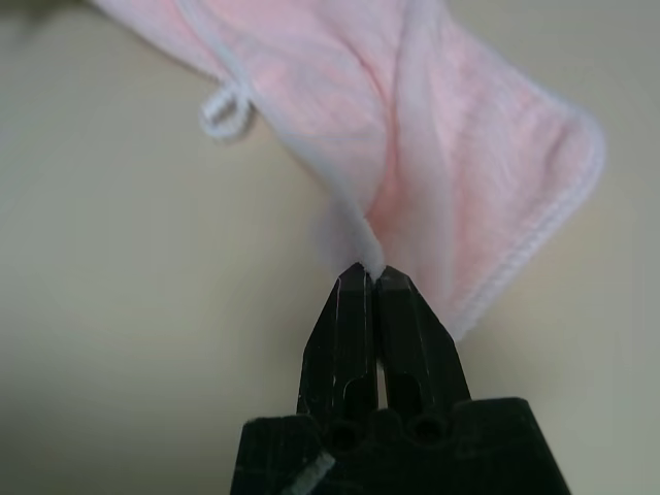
How far away does the point at (303, 131) sit from the point where this was shot?
A: 12cm
B: 19cm
C: 8cm
D: 31cm
B
How far back from the lens is the point at (474, 106)?
A: 12cm
B: 49cm
C: 30cm
D: 19cm
D
depth check: the point at (357, 354) beyond the point at (302, 277)?
A: Yes
B: No
B
How distant is the point at (357, 354) from the point at (303, 131)?
A: 39cm
B: 8cm
C: 23cm
D: 13cm
D
